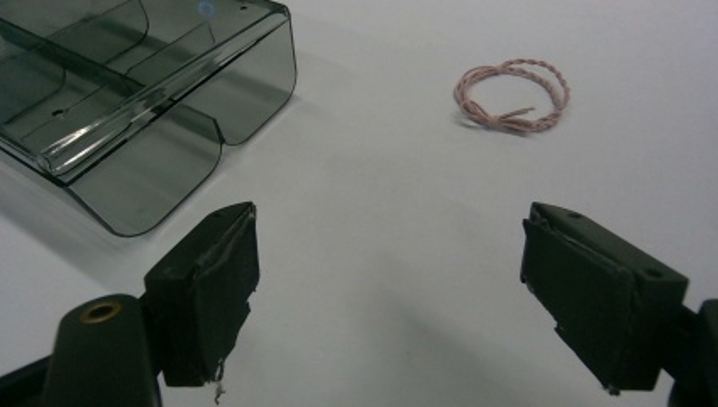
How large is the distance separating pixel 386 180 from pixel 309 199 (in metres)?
0.038

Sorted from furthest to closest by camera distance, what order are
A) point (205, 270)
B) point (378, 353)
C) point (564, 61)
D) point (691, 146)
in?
point (564, 61) > point (691, 146) > point (378, 353) > point (205, 270)

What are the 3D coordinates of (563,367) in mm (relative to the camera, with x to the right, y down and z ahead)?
(73, 58, 129)

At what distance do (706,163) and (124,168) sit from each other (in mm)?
263

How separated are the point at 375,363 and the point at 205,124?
0.119m

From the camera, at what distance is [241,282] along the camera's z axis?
83 millimetres

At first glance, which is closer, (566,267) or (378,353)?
(566,267)

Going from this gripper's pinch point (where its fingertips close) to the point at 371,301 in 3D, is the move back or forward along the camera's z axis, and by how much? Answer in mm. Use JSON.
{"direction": "forward", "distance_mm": 30}

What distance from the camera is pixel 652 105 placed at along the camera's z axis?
8.15 inches

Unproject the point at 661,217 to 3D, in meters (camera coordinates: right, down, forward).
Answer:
(0.135, 0.007, 0.163)

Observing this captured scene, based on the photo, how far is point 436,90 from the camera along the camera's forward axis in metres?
0.215

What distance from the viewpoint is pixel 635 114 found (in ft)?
0.667

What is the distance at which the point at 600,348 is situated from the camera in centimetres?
7.0

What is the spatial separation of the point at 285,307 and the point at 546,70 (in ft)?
0.682

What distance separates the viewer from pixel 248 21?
18.4 centimetres

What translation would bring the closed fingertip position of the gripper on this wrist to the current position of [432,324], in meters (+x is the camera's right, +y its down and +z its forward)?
(0.019, 0.039, 0.025)

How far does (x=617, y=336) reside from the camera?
0.216 ft

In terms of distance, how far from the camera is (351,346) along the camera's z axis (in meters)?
0.133

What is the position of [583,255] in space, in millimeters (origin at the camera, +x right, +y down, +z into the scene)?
(45, 10, 73)

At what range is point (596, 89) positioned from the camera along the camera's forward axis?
0.217 m

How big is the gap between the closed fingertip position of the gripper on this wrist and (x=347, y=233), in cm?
4.9

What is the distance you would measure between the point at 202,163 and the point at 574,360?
17.0 cm

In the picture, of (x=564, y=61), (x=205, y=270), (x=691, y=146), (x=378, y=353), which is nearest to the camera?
(x=205, y=270)

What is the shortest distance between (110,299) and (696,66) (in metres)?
0.319

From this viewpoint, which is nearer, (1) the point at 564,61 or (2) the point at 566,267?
(2) the point at 566,267

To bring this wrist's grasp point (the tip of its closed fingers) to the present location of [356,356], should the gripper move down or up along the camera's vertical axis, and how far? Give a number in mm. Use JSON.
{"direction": "down", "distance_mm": 48}

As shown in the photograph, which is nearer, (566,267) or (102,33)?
(566,267)
